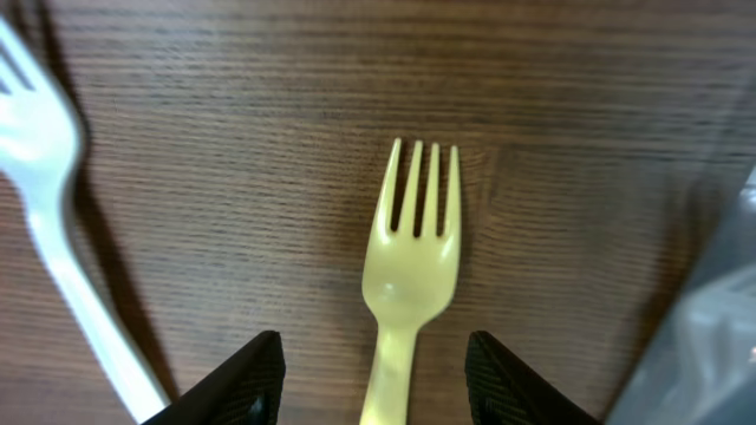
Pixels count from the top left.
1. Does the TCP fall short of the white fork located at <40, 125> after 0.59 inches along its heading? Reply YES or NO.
YES
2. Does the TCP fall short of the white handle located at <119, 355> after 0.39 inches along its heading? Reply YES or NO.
YES
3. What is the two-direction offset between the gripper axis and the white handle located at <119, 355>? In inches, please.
3.3 inches left / 1.0 inches down
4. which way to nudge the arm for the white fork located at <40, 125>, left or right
left
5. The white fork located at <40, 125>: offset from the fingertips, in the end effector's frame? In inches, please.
3.5 inches left / 1.9 inches up / 1.2 inches forward
